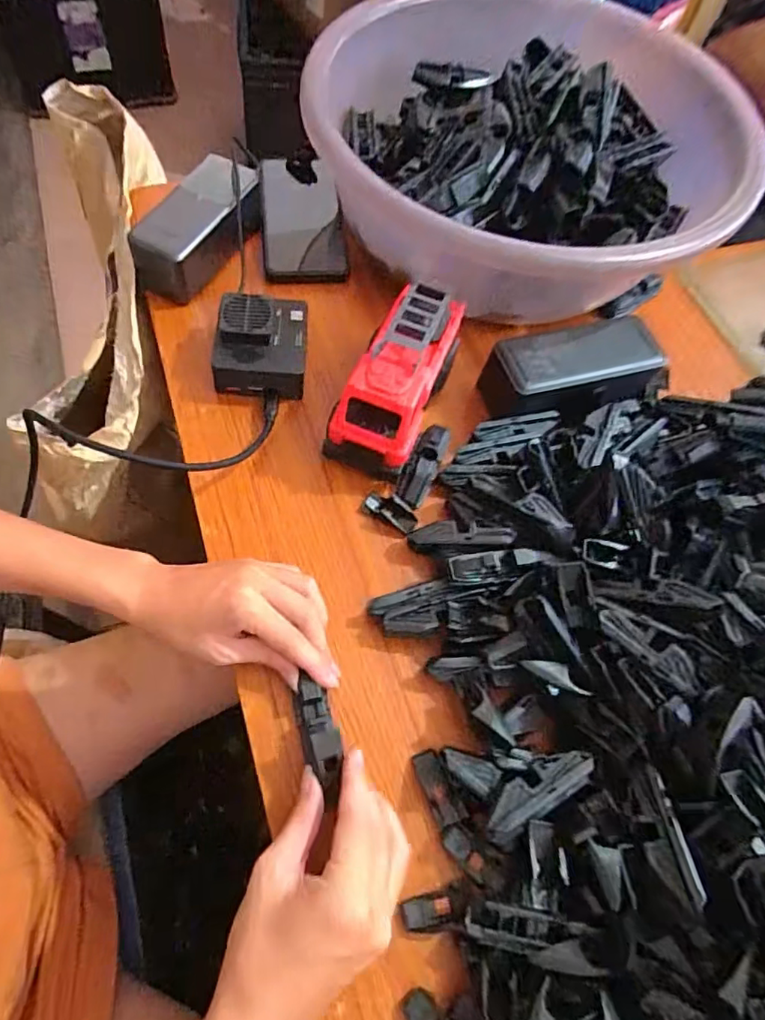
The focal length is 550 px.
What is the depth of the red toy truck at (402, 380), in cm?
40.5
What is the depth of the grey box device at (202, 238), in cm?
47.2
